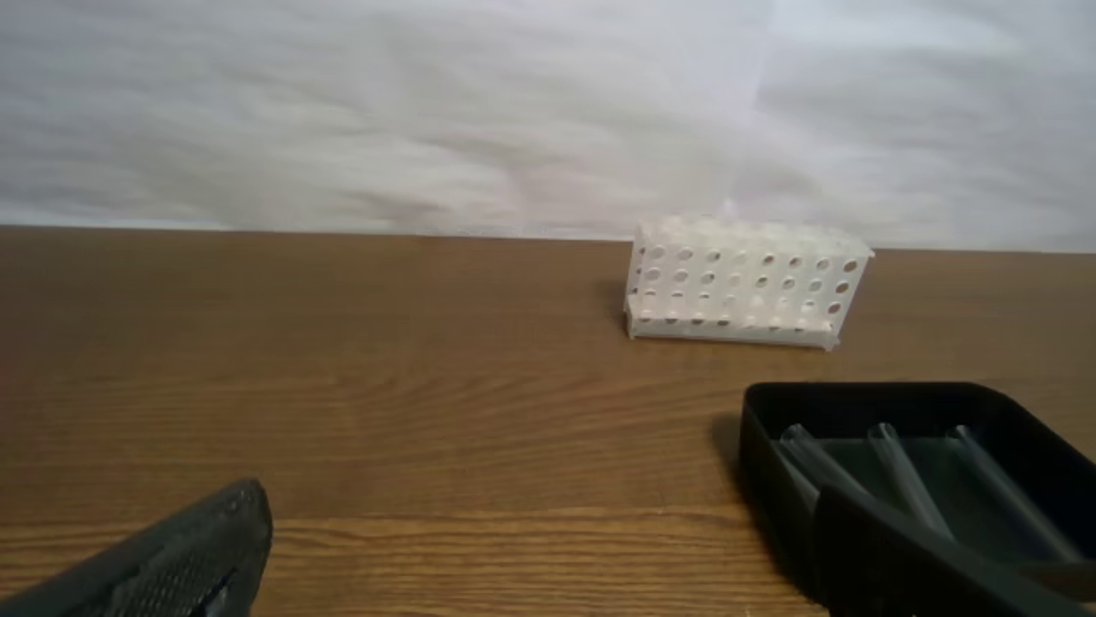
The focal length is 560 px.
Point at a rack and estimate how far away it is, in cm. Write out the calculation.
Location: (744, 281)
Endpoints: (744, 341), (752, 223)
Size in pixels = sqrt((752 - 744)^2 + (341 - 223)^2) = 118 px
Physical size: about 10.0 cm
Depth = focal length * physical size / size in pixels = 560 * 10.0 / 118 = 47.5 cm
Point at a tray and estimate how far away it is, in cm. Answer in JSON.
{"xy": [773, 463], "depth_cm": 30.6}
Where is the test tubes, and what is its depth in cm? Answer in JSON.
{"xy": [899, 477], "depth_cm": 34.3}
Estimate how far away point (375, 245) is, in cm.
59.7
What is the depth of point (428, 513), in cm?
30.4
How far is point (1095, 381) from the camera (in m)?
0.460
